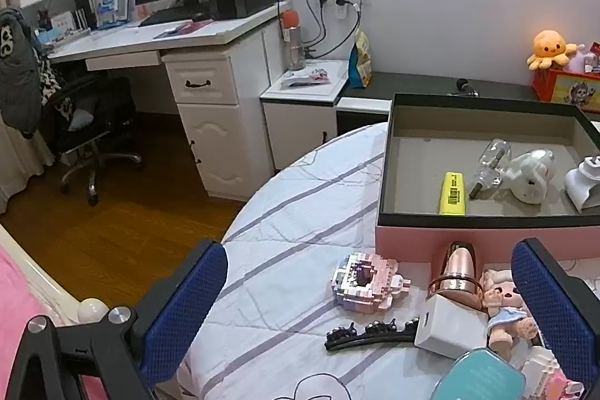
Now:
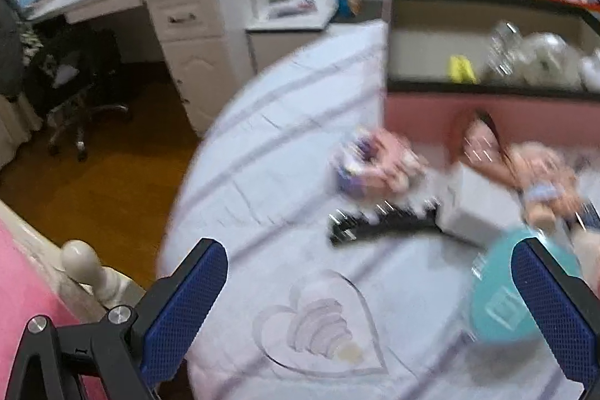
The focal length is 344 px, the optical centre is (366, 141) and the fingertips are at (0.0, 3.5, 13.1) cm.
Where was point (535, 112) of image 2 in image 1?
[513, 236]
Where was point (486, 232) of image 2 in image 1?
[452, 350]
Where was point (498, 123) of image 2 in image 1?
[478, 249]
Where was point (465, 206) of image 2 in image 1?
[434, 332]
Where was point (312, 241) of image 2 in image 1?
[311, 346]
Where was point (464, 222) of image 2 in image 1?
[433, 343]
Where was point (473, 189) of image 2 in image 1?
[444, 316]
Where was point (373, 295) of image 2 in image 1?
[357, 394]
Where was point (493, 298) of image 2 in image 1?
out of view
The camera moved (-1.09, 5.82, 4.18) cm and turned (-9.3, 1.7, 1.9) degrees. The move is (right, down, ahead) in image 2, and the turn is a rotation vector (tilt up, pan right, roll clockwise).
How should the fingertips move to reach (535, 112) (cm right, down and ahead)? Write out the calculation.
Same point in image 1: (513, 236)
Lens distortion: too large to triangulate
Depth by eye ≈ 25.1 cm
Right of the camera ≈ 13.5 cm
Down from the camera ≈ -2.3 cm
Offset = (right, down, depth) - fingertips = (13.5, -2.3, 25.1) - (0.0, 3.5, 13.1) = (13.5, -5.8, 12.0) cm
Between the fingers? no
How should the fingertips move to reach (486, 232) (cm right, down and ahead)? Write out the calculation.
Same point in image 1: (452, 350)
Lens distortion: too large to triangulate
Depth by eye ≈ 19.2 cm
Right of the camera ≈ 7.2 cm
Down from the camera ≈ 5.4 cm
Offset = (right, down, depth) - fingertips = (7.2, 5.4, 19.2) - (0.0, 3.5, 13.1) = (7.2, 1.9, 6.1) cm
Between the fingers? no
